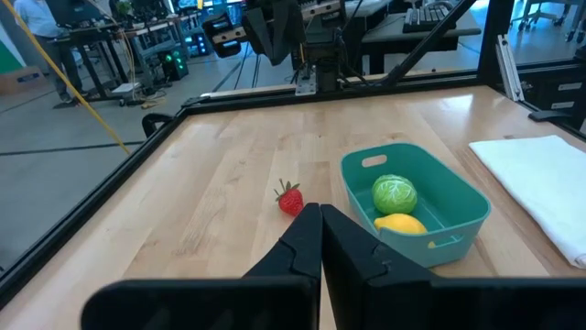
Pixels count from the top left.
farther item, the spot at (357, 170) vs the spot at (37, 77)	The spot at (37, 77).
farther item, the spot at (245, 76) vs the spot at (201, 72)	The spot at (201, 72).
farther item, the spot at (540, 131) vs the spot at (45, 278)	The spot at (540, 131).
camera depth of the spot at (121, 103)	383 centimetres.
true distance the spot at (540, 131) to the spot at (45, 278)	72 centimetres.
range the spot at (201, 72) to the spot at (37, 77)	302 centimetres.
